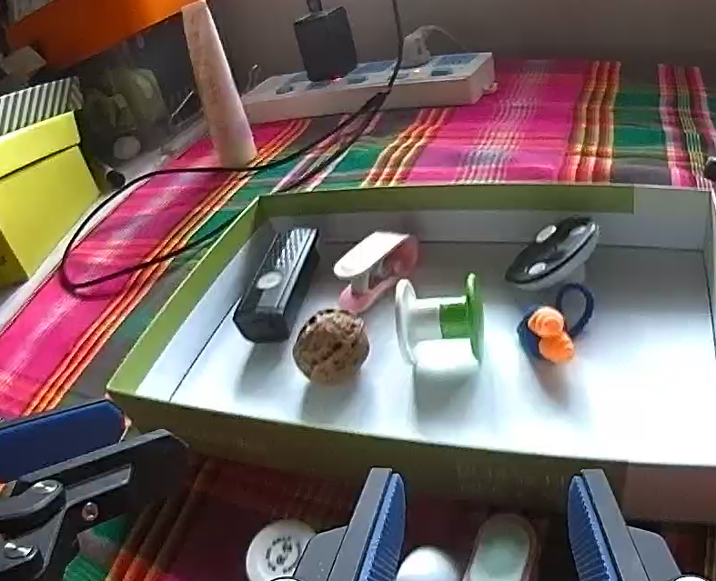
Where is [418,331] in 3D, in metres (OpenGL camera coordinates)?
(0.023, -0.016, -0.212)

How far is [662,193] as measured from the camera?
22.0 cm

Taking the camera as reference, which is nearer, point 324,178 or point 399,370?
point 399,370

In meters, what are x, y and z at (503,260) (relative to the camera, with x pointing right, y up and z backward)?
(0.069, 0.015, -0.262)

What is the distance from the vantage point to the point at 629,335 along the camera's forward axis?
0.205 meters

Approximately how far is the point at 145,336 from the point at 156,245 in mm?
168

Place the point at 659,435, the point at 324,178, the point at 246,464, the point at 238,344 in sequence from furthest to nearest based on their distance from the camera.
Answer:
the point at 324,178 > the point at 238,344 > the point at 246,464 > the point at 659,435

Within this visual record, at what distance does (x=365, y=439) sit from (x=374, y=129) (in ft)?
1.093

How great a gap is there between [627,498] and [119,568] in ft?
0.628

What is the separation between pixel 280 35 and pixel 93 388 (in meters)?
0.524

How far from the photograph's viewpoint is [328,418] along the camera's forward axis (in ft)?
0.717

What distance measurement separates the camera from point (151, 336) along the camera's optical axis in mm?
244

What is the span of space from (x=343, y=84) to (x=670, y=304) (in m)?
0.375

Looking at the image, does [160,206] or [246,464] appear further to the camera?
[160,206]

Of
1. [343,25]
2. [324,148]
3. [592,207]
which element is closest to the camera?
[592,207]

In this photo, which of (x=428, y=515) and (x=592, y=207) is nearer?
(x=428, y=515)

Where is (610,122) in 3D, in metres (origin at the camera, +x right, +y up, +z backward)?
(0.177, 0.127, -0.364)

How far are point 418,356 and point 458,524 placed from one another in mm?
79

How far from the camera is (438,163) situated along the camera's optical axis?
1.181ft

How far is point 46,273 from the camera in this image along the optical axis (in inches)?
17.37

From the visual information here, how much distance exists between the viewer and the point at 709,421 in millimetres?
163

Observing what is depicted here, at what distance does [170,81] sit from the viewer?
1.990 ft

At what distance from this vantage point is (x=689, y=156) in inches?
11.94
